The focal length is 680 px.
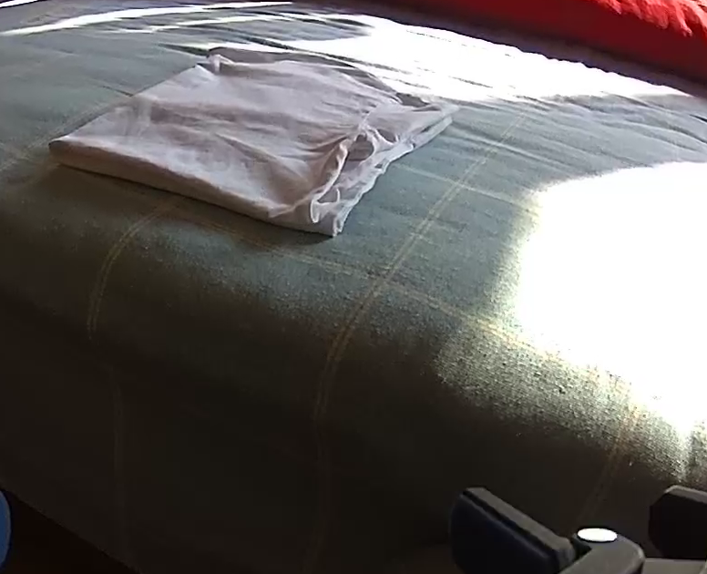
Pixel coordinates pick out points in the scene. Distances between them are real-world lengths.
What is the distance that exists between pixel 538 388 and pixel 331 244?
0.152m

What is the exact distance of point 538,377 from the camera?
1.132 ft

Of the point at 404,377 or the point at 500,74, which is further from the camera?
the point at 500,74

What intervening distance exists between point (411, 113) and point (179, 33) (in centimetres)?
39.5

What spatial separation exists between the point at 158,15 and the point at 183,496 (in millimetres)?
700

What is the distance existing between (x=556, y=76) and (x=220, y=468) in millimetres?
620

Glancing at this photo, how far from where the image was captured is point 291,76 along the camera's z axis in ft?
1.954

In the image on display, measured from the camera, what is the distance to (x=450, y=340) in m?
0.358

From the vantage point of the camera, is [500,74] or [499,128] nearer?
[499,128]

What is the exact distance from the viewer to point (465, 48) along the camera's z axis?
0.825 m

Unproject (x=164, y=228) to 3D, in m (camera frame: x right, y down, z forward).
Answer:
(-0.117, -0.038, 0.413)

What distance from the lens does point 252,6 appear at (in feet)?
3.063

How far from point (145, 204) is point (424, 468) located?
24.4cm

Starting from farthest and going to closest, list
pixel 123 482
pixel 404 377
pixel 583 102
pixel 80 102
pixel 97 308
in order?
pixel 583 102, pixel 80 102, pixel 123 482, pixel 97 308, pixel 404 377

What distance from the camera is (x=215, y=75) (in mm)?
608

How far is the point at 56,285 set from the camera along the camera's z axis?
407 millimetres

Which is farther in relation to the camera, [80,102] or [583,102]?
[583,102]

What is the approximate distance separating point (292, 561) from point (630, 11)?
0.852 metres

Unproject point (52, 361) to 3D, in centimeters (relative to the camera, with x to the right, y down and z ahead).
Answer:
(-20.4, 5.0, 43.1)

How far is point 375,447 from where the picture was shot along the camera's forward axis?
0.361 m

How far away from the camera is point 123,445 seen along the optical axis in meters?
0.442

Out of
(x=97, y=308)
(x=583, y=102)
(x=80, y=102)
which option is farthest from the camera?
(x=583, y=102)

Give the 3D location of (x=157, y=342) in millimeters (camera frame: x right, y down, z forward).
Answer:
(-115, 32, 388)
